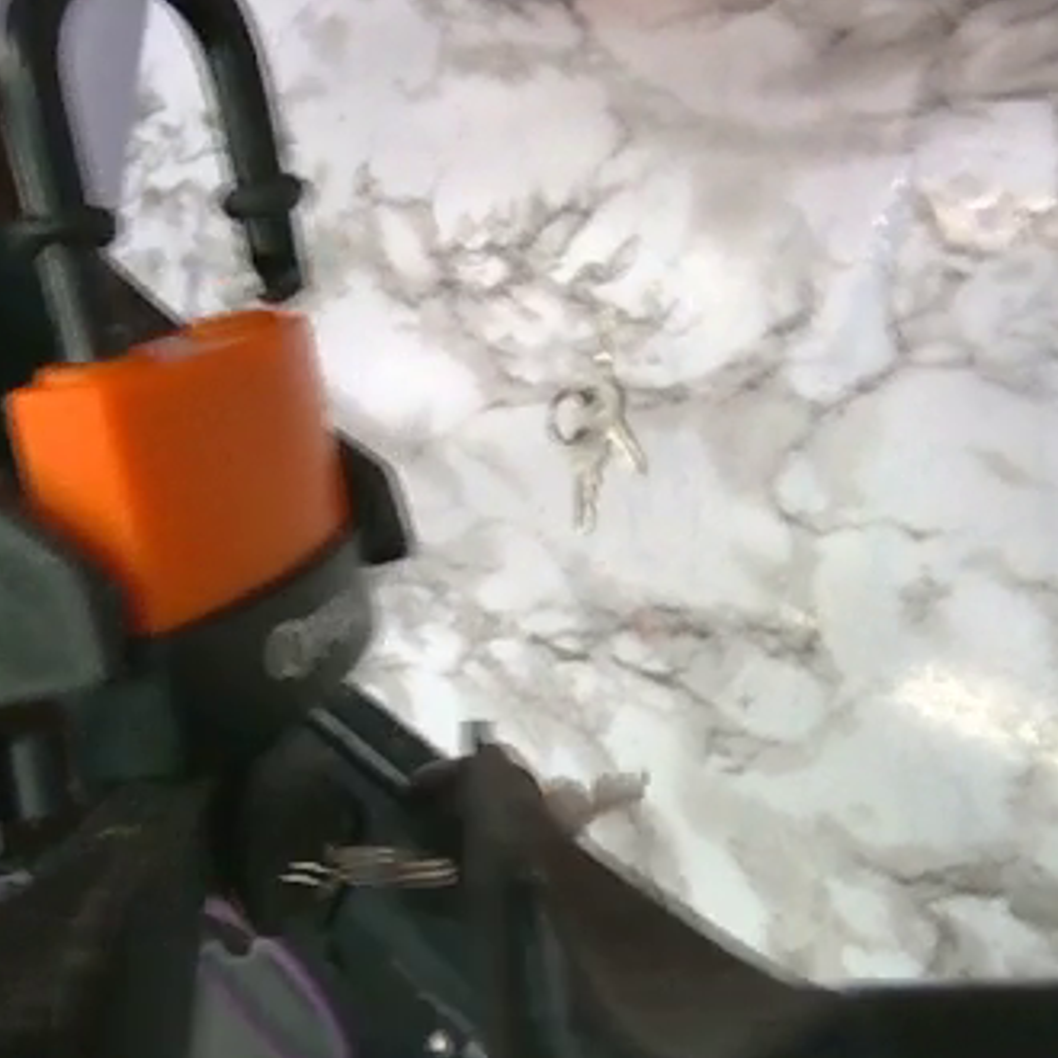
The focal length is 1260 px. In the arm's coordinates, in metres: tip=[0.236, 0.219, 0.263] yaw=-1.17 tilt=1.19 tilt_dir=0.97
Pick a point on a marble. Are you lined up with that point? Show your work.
Marble: pixel (957, 174)
Where the gripper would land if it went straight down: (341, 766)
Error right in the picture: about -0.056 m, after correcting for the viewing angle (in raw pixels, the point is right of the landing spot)
Error up in the picture: about 0.141 m
Picture right, in the arm's axes = (cos(yaw), sin(yaw)) = (cos(-1.17), sin(-1.17)) = (0.390, -0.921)
Picture up, in the arm's axes = (-sin(yaw), cos(yaw)) = (0.921, 0.390)
Move = error right * picture right + error up * picture up = -0.056 * (0.390, -0.921) + 0.141 * (0.921, 0.390) = (0.108, 0.107) m
New position = tip + move = (0.236, 0.219) + (0.108, 0.107) = (0.344, 0.326) m
Distance to move = sqrt(0.108^2 + 0.107^2) = 0.152 m
Lined up (within 0.02 m)? 0.152 >= 0.02, so no
